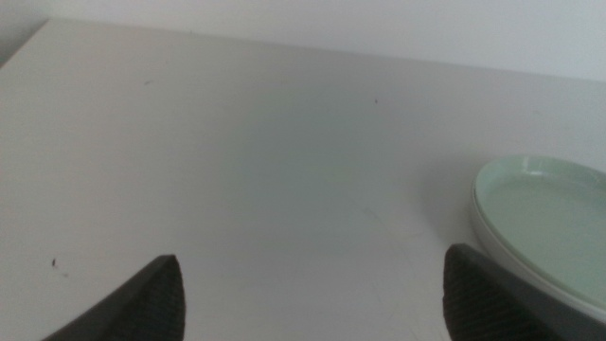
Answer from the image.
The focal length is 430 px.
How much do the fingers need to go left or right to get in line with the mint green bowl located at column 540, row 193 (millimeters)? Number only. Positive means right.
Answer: +223
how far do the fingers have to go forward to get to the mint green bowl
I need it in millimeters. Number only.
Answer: 272
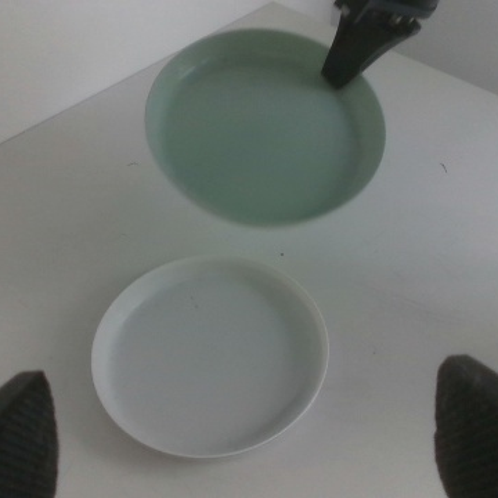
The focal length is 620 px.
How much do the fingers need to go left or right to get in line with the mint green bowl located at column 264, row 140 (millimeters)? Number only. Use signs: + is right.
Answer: +24
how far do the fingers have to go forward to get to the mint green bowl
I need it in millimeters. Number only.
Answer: 369
